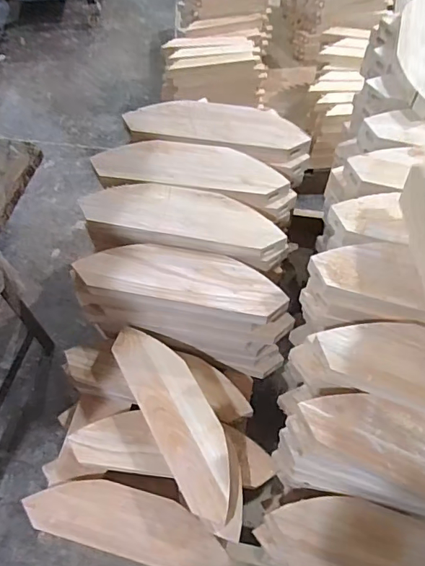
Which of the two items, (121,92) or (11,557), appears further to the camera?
(121,92)

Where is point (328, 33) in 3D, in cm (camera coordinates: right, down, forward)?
(37.5, -80.6, 155.9)

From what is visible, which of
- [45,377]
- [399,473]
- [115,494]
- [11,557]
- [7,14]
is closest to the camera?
[399,473]

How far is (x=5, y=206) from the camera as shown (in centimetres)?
75.9

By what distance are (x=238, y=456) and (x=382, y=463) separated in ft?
0.820

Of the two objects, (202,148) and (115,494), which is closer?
(115,494)

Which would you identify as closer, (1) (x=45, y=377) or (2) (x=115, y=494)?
(2) (x=115, y=494)

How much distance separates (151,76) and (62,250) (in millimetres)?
908

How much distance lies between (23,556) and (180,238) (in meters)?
0.859

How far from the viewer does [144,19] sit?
2.237 meters

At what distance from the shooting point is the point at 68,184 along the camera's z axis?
67.97 inches

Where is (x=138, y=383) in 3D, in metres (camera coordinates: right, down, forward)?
(-0.113, 0.156, 0.726)

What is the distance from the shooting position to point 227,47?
5.091 feet

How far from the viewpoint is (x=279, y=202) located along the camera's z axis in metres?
0.794

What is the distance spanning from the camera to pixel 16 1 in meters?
2.303

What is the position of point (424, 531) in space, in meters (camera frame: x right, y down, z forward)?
(0.285, 0.334, 0.631)

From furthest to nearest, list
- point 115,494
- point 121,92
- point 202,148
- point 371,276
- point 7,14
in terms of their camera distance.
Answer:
point 7,14, point 121,92, point 202,148, point 115,494, point 371,276

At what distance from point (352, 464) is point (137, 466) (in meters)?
0.322

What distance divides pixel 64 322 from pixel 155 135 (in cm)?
76.3

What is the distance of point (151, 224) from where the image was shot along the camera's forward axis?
74.4 centimetres

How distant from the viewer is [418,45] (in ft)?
2.646

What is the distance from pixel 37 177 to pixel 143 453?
1286mm

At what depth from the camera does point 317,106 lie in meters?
1.446
